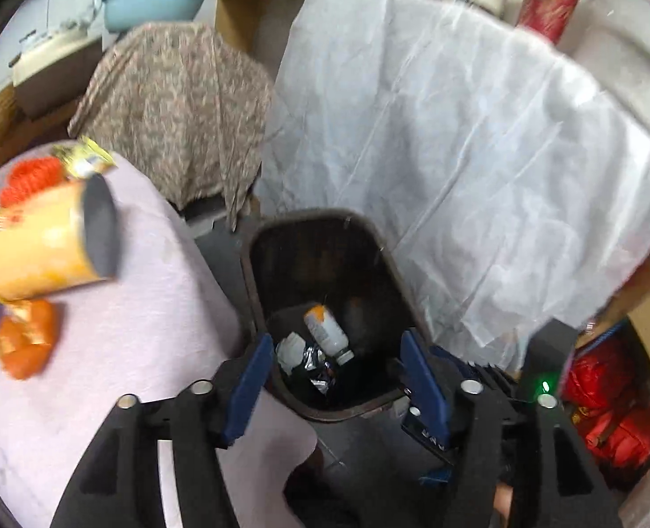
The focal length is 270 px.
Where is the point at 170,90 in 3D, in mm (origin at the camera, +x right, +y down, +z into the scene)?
(-388, -424, 487)

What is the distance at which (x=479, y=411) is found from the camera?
6.0 centimetres

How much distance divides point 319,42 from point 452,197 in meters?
0.384

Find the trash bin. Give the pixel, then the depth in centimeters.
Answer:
(265, 237), 40.7 centimeters

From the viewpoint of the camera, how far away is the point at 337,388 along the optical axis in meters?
0.526

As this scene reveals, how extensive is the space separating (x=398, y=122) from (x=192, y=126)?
1.806ft

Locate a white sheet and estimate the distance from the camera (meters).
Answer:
[469, 166], 0.294 meters

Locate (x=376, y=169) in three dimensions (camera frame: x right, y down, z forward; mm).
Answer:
(85, -157, 427)

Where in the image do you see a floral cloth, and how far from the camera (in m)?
(181, 113), 0.548 m

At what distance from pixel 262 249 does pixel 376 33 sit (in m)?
0.405

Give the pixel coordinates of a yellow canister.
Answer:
(39, 250)

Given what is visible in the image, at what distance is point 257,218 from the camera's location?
996 millimetres

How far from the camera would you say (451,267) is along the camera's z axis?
355 mm

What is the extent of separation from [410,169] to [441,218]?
8.7cm

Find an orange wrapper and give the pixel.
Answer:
(25, 344)

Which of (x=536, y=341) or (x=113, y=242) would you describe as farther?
(x=113, y=242)

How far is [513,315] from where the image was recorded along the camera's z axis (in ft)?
0.969

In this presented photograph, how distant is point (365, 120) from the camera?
399 millimetres

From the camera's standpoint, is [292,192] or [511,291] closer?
[511,291]

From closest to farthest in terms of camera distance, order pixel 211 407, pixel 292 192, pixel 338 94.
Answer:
pixel 211 407
pixel 338 94
pixel 292 192

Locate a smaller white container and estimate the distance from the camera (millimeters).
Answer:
(289, 350), 566 millimeters

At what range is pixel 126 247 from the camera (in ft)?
0.511

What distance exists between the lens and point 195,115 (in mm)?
583
